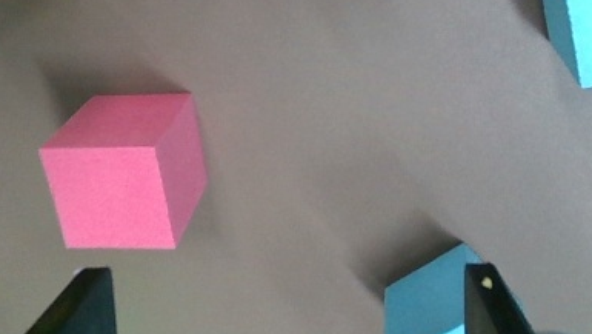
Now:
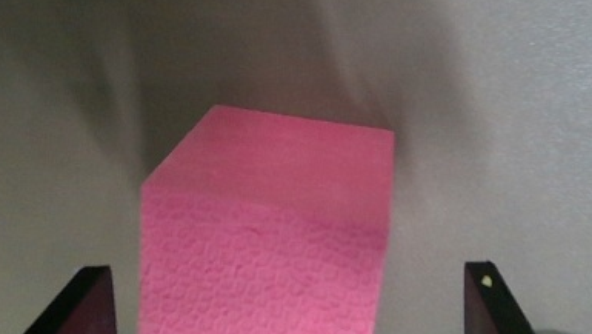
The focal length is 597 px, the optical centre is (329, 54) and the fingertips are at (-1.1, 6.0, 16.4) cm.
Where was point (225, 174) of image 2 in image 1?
[85, 135]
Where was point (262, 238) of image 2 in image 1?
[101, 163]
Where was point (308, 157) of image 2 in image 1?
[131, 118]
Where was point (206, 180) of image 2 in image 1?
[74, 140]
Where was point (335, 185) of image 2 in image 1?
[137, 130]
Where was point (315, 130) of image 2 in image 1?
[139, 101]
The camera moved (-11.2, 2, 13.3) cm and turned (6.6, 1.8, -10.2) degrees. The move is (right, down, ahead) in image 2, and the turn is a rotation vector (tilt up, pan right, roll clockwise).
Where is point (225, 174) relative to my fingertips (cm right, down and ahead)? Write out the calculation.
Match in image 1: (85, 135)
Lens distortion: small
Without the rotation = (85, 135) rotated by (-6.6, -1.8, 10.2) degrees = (41, 160)
Disparity in x = 41 - 225 = -184 px
Pixels from centre = 41 - 329 = -288 px
Depth = (focal length · move right - pixels from centre · move ahead) / disparity = (597 · (-11.2) - (-288) · 13.3) / (-184) = (-6686.4 - (-3830.4)) / (-184) = -2856 / (-184) = 15.5 cm
Right of the camera = (x - centre x) · depth / focal length = (225 - 329) · 15.5 / 597 = -2.7 cm
Down from the camera = (y - centre y) · depth / focal length = (174 - 54) · 15.5 / 597 = 3.1 cm
Offset = (right, down, depth) - fingertips = (-2.7, 3.1, 15.5) - (-1.1, 6.0, 16.4) = (-1.6, -2.9, -0.9) cm
Is that point where the fingertips would close? no
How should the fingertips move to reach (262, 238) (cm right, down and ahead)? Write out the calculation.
Match in image 1: (101, 163)
Lens distortion: small
Without the rotation = (101, 163) rotated by (-6.6, -1.8, 10.2) degrees = (51, 191)
Disparity in x = 51 - 262 = -211 px
Pixels from centre = 51 - 329 = -278 px
Depth = (focal length · move right - pixels from centre · move ahead) / disparity = (597 · (-11.2) - (-278) · 13.3) / (-211) = (-6686.4 - (-3697.4)) / (-211) = -2989 / (-211) = 14.2 cm
Right of the camera = (x - centre x) · depth / focal length = (262 - 329) · 14.2 / 597 = -1.6 cm
Down from the camera = (y - centre y) · depth / focal length = (238 - 54) · 14.2 / 597 = 4.4 cm
Offset = (right, down, depth) - fingertips = (-1.6, 4.4, 14.2) - (-1.1, 6.0, 16.4) = (-0.5, -1.6, -2.2) cm
Is that point where the fingertips would close? no
